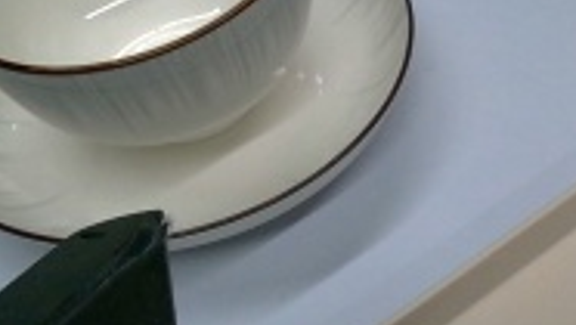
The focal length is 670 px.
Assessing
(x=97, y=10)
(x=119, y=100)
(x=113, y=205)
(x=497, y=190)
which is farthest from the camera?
(x=97, y=10)

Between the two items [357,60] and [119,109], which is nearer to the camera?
[119,109]

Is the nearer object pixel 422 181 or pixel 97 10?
pixel 422 181

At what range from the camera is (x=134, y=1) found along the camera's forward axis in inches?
10.77

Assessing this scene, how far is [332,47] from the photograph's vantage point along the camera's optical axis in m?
0.274

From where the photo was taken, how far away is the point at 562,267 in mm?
198

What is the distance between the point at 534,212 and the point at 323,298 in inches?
2.85

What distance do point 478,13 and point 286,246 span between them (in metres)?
0.134

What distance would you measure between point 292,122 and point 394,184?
4.6 cm

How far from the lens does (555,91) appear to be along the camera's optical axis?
24.9cm

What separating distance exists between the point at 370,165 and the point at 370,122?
21 millimetres

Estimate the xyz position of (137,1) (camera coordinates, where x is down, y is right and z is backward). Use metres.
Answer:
(-0.059, -0.054, -0.274)

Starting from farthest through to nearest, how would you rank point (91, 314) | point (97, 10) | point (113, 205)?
point (97, 10) → point (113, 205) → point (91, 314)

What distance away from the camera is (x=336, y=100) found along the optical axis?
0.257 metres

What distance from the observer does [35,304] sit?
0.077 meters

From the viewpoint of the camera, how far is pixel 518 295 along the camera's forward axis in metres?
0.196

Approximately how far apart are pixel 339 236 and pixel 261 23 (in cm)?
7.3

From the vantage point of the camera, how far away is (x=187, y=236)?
203 millimetres

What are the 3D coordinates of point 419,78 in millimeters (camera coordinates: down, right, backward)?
(-33, 53, -268)

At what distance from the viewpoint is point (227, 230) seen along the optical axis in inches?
8.13

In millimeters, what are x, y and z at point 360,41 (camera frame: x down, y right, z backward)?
(-47, 29, -269)

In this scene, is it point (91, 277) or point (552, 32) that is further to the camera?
point (552, 32)

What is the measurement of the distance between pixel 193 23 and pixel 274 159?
0.066 metres
